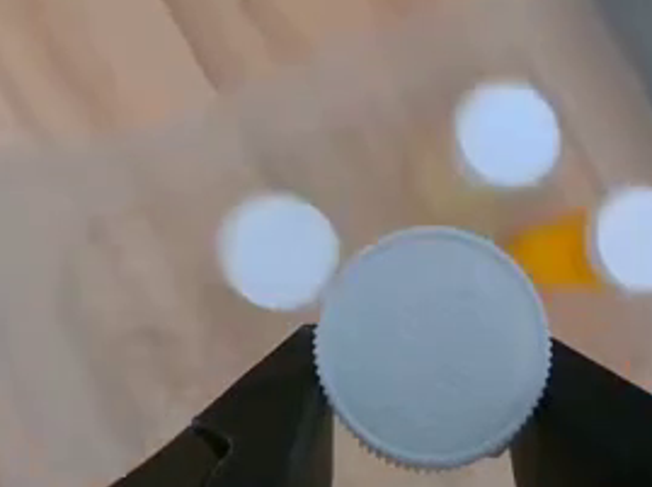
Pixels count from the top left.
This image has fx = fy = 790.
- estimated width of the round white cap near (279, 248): 2.7 cm.
